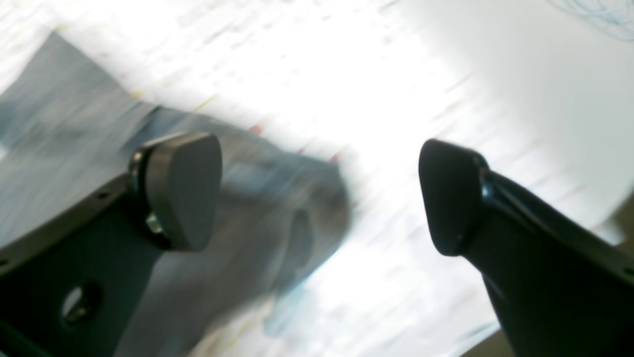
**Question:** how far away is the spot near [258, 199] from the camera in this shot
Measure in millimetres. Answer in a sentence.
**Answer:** The spot near [258, 199] sits 241 mm from the camera.

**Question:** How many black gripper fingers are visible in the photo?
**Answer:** Two black gripper fingers are visible.

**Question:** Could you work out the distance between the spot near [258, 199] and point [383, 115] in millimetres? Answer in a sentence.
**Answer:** The direct distance between the spot near [258, 199] and point [383, 115] works out to 139 mm.

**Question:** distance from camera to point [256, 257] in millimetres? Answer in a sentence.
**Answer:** The camera is separated from point [256, 257] by 234 mm.

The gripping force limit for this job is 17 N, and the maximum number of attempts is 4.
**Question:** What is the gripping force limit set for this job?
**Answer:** 17 N

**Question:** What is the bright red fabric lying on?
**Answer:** The fabric is grey, not red; it lies on a white surface.

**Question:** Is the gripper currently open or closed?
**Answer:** The gripper is open.

